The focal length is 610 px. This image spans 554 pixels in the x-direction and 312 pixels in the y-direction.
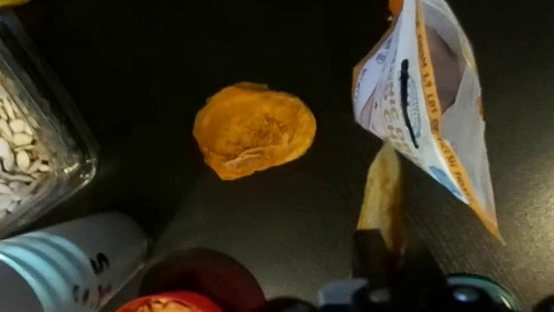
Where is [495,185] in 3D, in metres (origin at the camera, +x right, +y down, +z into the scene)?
(0.164, 0.022, 0.452)

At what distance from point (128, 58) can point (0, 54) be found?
9.7 centimetres

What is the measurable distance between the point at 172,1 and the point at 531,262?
13.58 inches

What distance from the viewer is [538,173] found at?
44.4cm

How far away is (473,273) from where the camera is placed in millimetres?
466

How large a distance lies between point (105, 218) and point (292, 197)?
0.516 ft

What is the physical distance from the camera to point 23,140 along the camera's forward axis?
50.5cm

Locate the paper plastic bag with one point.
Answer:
(423, 122)

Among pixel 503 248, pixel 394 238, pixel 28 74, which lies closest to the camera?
pixel 394 238

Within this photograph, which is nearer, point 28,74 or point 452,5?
point 452,5

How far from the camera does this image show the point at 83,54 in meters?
0.52

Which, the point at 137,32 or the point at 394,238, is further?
the point at 137,32

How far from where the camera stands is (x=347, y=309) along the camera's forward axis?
5.03 inches

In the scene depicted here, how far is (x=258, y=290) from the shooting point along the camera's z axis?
512 millimetres

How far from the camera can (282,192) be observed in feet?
1.62

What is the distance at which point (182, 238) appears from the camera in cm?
52.3

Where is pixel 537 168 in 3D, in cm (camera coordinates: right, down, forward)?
(19.1, 1.0, 44.3)

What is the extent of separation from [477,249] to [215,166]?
218 mm
